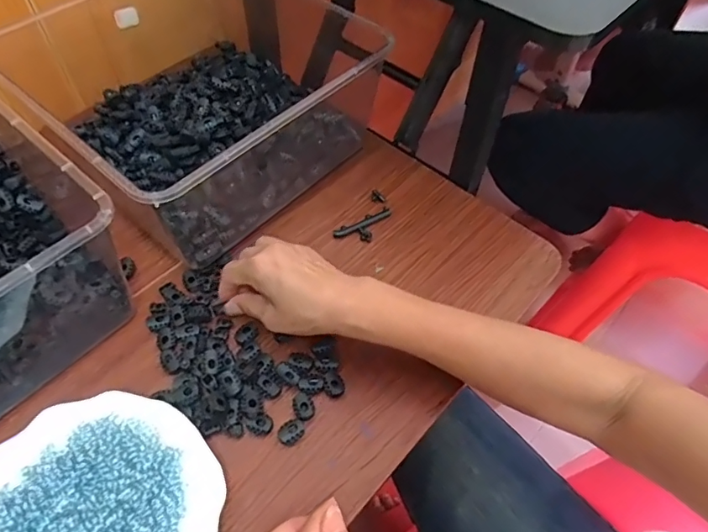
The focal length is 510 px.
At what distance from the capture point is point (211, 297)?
18.82 inches

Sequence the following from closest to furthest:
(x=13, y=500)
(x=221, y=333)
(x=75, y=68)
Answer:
(x=13, y=500) → (x=221, y=333) → (x=75, y=68)

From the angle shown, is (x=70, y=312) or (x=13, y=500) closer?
(x=13, y=500)

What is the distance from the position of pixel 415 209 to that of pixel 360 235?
0.229 feet

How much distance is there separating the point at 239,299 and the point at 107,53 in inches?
15.14

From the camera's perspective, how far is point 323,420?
423mm

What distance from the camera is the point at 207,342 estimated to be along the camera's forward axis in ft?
1.479

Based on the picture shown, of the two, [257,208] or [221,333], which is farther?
[257,208]

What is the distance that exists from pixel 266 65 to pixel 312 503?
48.8cm

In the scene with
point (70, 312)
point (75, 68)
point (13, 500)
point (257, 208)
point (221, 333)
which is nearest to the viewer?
point (13, 500)

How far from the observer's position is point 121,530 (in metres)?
0.353

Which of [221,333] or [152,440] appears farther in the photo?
[221,333]

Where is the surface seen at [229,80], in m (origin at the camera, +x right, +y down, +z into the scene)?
(-0.134, -0.200, 0.544)

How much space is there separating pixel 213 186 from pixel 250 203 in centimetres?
3.9

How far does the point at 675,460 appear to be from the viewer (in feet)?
1.033

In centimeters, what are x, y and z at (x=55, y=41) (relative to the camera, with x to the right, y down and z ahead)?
(-33.6, -25.2, 56.4)

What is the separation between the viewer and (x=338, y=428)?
0.419m

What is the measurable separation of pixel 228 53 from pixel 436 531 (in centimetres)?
60.7

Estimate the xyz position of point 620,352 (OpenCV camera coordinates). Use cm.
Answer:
(56.8, 18.5, 108.6)

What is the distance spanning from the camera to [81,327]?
421 mm

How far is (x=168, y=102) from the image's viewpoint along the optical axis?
0.539 m

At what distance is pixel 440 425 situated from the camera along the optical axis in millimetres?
537

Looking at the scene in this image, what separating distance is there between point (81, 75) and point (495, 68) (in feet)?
1.583
